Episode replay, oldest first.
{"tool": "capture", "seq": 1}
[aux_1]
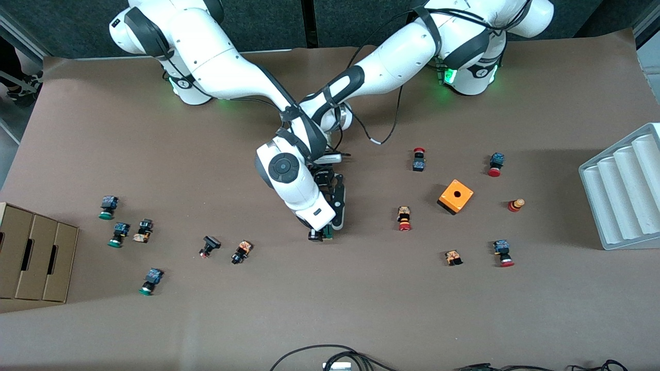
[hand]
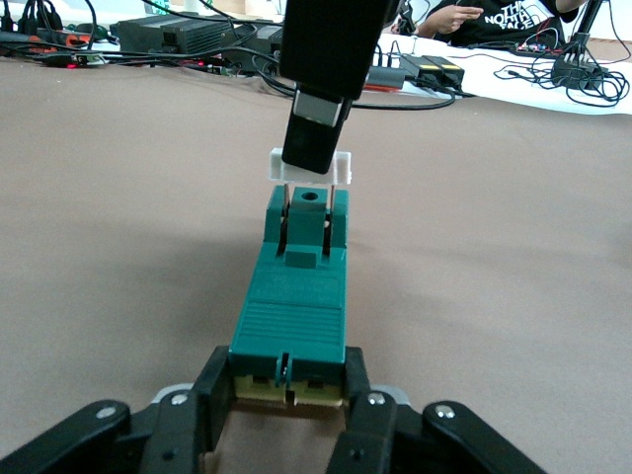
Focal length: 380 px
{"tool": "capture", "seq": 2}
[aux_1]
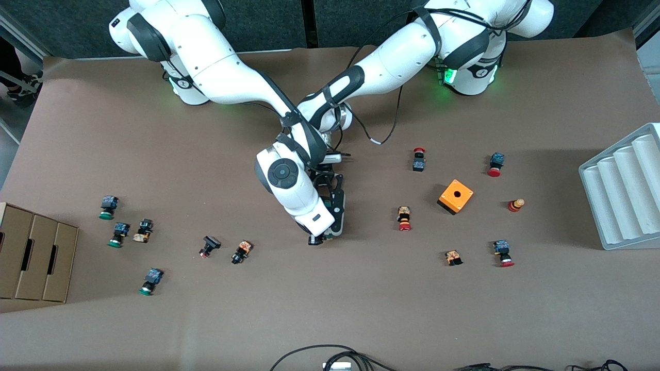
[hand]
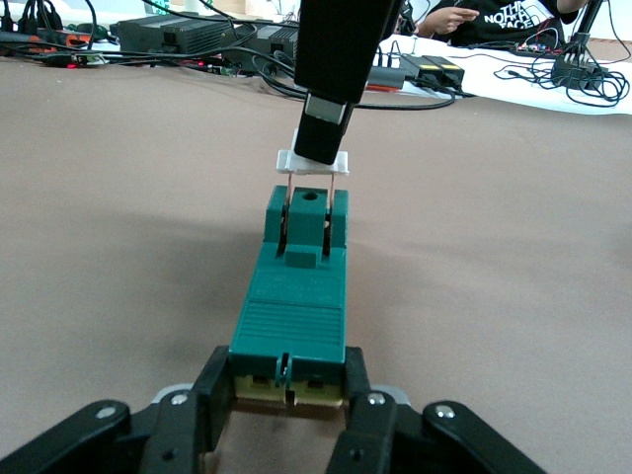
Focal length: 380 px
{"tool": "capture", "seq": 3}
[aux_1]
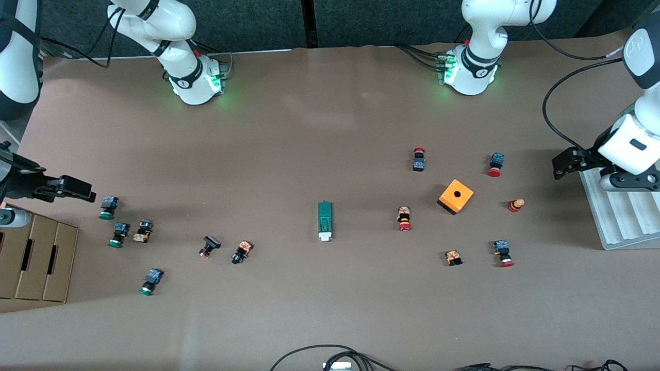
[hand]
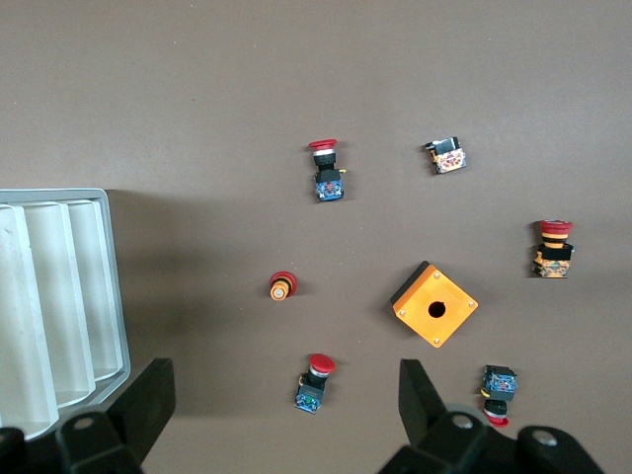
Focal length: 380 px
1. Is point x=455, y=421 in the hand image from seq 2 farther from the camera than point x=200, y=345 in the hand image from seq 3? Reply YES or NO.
NO
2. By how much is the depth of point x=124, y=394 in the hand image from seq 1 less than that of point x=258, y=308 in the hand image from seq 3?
15.8 inches
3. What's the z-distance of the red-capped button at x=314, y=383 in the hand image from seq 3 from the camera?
roughly 21.4 inches
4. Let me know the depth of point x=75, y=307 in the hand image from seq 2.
roughly 7.5 inches
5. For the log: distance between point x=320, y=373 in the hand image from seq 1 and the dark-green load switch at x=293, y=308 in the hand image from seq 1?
roughly 1.2 inches
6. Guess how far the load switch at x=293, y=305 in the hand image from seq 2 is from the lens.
roughly 6.3 inches
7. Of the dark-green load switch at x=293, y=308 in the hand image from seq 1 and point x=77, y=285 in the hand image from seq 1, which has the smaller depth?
the dark-green load switch at x=293, y=308 in the hand image from seq 1
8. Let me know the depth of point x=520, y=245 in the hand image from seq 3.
roughly 20.5 inches
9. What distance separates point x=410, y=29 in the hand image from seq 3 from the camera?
roughly 19.1 inches
